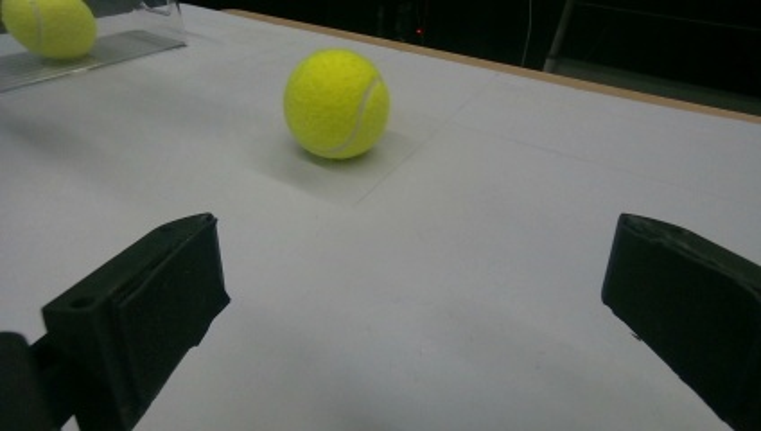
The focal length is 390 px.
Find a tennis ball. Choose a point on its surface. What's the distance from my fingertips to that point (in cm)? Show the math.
Where the fingertips would meet: at (410, 245), depth ≈ 11.2 cm
Tennis ball: at (336, 103), depth ≈ 21.4 cm
Forward = object depth − fingertip depth = 21.4 − 11.2 = 10.2 cm
Right of the fingertips ≈ -3.2 cm
Down from the fingertips ≈ -7.0 cm
Straight-line distance = √(forward² + right² + down²) = √(10.2² + (-3.2)² + (-7.0)²) = 12.8 cm
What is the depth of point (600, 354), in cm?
15.2
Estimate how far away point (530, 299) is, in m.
0.172
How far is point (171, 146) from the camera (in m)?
0.261
